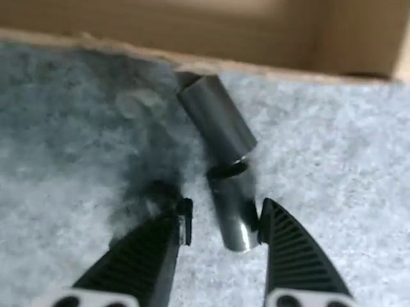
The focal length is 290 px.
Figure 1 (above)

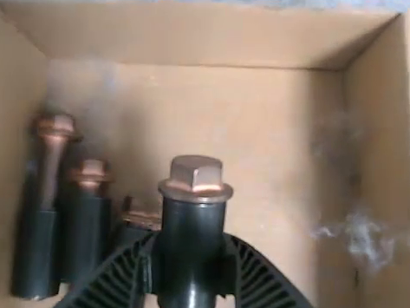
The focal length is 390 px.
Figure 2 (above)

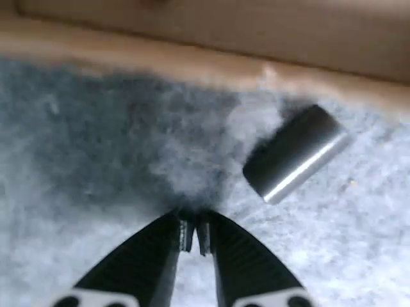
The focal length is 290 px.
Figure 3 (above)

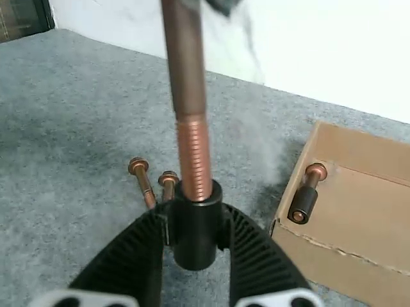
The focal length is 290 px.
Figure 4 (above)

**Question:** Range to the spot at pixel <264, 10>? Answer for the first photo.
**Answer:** Approximately 11.0 cm.

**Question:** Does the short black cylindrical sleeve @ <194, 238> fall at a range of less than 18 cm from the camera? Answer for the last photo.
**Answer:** Yes.

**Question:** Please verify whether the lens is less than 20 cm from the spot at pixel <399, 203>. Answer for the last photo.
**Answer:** No.

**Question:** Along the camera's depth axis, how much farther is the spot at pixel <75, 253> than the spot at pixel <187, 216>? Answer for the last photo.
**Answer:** Approximately 11.2 cm.

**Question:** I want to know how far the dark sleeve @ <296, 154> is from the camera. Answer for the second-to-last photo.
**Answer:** Approximately 11.7 cm.

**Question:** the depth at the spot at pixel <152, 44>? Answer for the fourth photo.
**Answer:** Approximately 56.1 cm.

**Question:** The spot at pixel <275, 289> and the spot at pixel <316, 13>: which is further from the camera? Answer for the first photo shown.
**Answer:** The spot at pixel <316, 13>.

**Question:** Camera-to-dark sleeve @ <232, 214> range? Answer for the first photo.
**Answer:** Approximately 12.0 cm.

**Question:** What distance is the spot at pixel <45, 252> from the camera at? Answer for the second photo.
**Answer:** Approximately 14.9 cm.

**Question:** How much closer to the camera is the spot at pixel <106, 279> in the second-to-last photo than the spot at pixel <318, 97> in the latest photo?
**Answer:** 37.8 cm.

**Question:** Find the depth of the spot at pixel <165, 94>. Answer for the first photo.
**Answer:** Approximately 11.9 cm.

